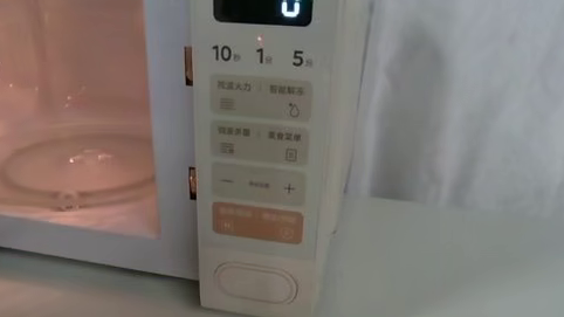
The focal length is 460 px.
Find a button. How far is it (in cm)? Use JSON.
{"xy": [243, 281], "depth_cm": 31.6}
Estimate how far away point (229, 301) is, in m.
0.326
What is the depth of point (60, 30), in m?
0.585
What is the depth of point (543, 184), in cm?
57.5
